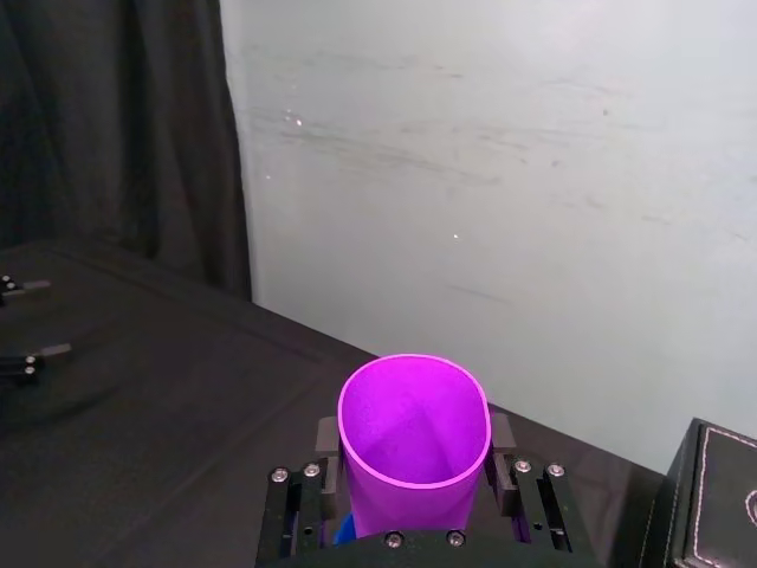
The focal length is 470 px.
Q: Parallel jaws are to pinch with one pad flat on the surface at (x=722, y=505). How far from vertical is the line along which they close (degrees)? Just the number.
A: 0
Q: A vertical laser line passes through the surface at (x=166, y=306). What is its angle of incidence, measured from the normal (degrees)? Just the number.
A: 0
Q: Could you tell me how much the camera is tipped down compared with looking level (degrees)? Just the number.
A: 28
